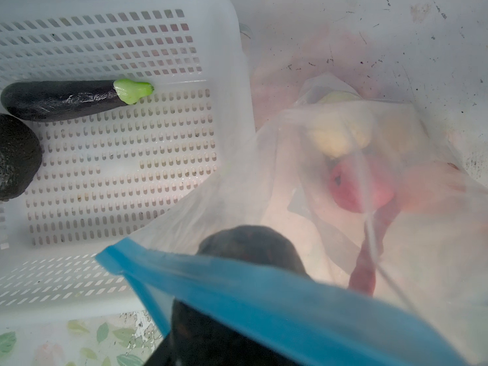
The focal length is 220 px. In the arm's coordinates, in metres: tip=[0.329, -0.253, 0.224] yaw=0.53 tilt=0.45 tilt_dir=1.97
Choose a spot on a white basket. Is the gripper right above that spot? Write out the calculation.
White basket: pixel (125, 159)
Where the gripper would land: (251, 223)
Error right in the picture ≈ -0.167 m
Error up in the picture ≈ 0.083 m
Picture right, in the arm's axes = (cos(yaw), sin(yaw)) = (cos(0.53), sin(0.53)) = (0.863, 0.506)
Picture up, in the arm's axes = (-sin(yaw), cos(yaw)) = (-0.506, 0.863)
Move = error right * picture right + error up * picture up = -0.167 * (0.863, 0.506) + 0.083 * (-0.506, 0.863) = (-0.186, -0.013) m
Target = tip + move = (0.329, -0.253) + (-0.186, -0.013) = (0.143, -0.266) m
Length of the move = sqrt((-0.186)^2 + (-0.013)^2) = 0.186 m
Lined up (within 0.02 m)? 0.186 >= 0.02, so no
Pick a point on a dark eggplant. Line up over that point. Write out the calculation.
Dark eggplant: pixel (36, 100)
Where the gripper would land: (251, 223)
Error right in the picture ≈ -0.244 m
Error up in the picture ≈ 0.142 m
Picture right, in the arm's axes = (cos(yaw), sin(yaw)) = (cos(0.53), sin(0.53)) = (0.863, 0.506)
Picture up, in the arm's axes = (-sin(yaw), cos(yaw)) = (-0.506, 0.863)
Move = error right * picture right + error up * picture up = -0.244 * (0.863, 0.506) + 0.142 * (-0.506, 0.863) = (-0.282, -0.001) m
Target = tip + move = (0.329, -0.253) + (-0.282, -0.001) = (0.047, -0.254) m
Length of the move = sqrt((-0.282)^2 + (-0.001)^2) = 0.282 m
Lined up before the move (within 0.02 m)? 0.282 >= 0.02, so no
